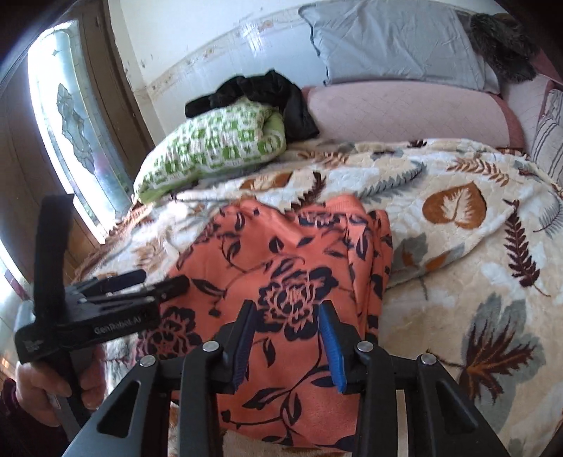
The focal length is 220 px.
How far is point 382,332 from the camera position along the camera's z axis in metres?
0.190

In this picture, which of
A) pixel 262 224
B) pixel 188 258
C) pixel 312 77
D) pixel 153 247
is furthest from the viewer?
pixel 312 77

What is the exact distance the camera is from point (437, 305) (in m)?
0.187

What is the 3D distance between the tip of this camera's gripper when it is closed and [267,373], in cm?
5.9

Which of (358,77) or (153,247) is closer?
(153,247)

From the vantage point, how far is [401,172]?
14.92 inches

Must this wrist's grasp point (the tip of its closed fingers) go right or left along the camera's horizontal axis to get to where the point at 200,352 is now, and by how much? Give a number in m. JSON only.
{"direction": "left", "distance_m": 0.034}

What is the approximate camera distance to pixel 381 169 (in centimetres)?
40.5

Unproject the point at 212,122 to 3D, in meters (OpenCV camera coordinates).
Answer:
(-0.200, -0.341, 0.495)

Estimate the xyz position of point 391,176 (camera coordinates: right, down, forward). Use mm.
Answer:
(210, -143, 379)

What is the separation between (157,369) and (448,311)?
0.252 m

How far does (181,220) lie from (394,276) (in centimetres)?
46.1

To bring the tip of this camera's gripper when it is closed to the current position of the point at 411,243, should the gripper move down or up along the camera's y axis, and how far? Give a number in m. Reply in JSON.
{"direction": "up", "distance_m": 0.042}

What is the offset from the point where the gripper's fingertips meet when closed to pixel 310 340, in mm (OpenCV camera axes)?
(17, 33, 21)

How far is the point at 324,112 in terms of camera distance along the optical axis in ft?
1.635

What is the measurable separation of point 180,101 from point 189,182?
68.2 centimetres

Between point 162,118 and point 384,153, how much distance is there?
1199 millimetres

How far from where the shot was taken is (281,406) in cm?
11.9

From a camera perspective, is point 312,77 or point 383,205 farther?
point 312,77

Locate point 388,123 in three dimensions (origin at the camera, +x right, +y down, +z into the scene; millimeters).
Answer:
(265, -322, 446)

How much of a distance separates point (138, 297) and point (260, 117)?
1.688 feet

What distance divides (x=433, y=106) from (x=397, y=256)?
0.471 meters

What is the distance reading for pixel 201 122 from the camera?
508 millimetres

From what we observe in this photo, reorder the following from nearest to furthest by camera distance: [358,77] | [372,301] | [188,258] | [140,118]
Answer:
[372,301] → [188,258] → [358,77] → [140,118]

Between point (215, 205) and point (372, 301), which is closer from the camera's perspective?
point (372, 301)

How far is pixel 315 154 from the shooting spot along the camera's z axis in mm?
533

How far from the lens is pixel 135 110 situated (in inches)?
31.44
